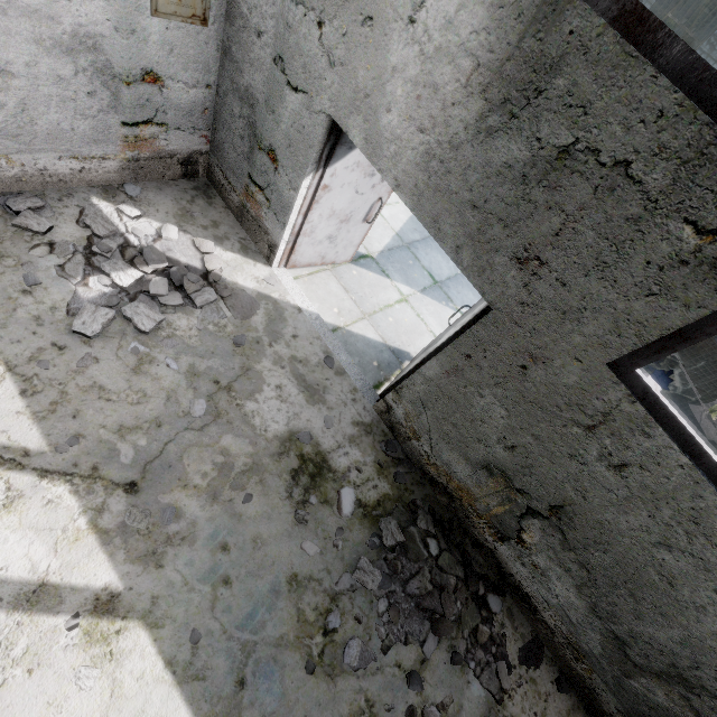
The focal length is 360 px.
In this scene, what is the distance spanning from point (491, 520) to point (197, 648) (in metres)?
3.01

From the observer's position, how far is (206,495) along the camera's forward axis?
11.1ft

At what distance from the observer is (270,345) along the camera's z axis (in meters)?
4.46

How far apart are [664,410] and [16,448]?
4.95 metres

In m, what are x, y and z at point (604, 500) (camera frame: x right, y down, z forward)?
(2.03, 1.17, 2.96)

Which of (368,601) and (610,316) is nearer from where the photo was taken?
(610,316)

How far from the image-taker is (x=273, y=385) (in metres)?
4.22

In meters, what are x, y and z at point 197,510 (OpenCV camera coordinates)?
(-1.48, 1.40, 3.30)

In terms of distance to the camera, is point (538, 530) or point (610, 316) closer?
point (610, 316)

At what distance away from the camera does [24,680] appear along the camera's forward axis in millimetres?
2406

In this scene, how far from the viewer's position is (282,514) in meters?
3.60

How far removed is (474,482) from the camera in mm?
3920

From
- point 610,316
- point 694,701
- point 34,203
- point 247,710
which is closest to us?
point 610,316

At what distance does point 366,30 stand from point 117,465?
4191mm

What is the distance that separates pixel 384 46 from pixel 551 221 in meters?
1.88

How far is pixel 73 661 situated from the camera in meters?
2.54

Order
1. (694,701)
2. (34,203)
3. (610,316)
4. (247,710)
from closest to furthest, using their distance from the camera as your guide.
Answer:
1. (610,316)
2. (247,710)
3. (694,701)
4. (34,203)

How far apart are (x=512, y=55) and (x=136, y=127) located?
415 cm

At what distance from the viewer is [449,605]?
146 inches

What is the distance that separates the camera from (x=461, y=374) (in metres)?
3.48

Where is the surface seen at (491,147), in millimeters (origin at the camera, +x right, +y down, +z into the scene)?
(937, -1491, 2531)

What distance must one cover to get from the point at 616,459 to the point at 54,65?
599 centimetres

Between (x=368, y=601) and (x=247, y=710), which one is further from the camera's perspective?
(x=368, y=601)
